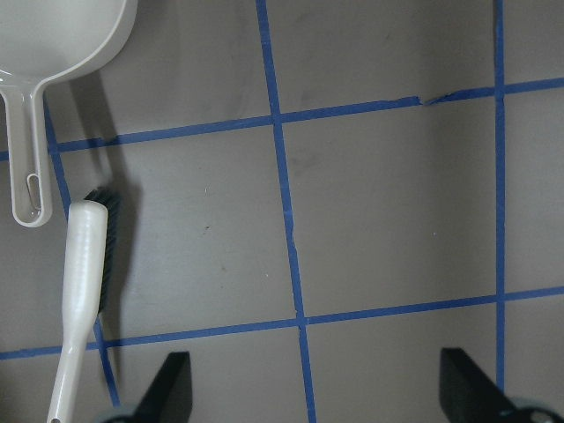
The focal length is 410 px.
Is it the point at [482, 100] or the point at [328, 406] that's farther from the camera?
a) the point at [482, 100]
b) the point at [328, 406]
b) the point at [328, 406]
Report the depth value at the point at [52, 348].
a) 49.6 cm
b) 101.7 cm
a) 49.6 cm
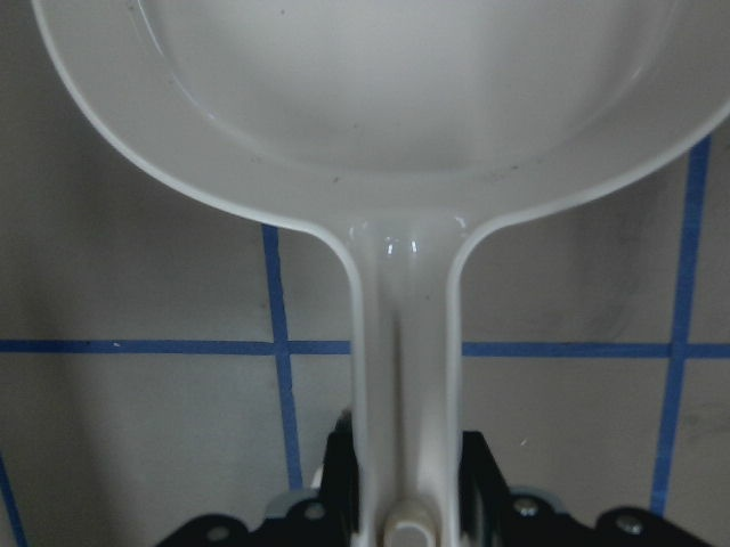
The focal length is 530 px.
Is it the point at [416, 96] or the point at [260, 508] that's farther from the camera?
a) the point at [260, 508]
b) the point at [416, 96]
a) the point at [260, 508]
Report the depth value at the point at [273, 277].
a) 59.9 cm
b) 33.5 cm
b) 33.5 cm
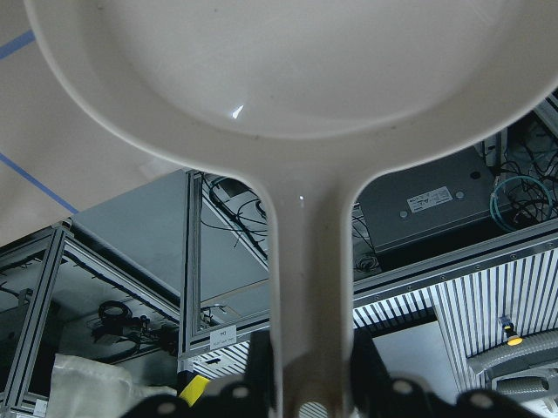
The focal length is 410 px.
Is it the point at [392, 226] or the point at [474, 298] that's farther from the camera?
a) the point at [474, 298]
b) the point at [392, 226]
b) the point at [392, 226]
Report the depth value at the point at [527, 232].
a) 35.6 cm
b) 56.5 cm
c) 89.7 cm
c) 89.7 cm
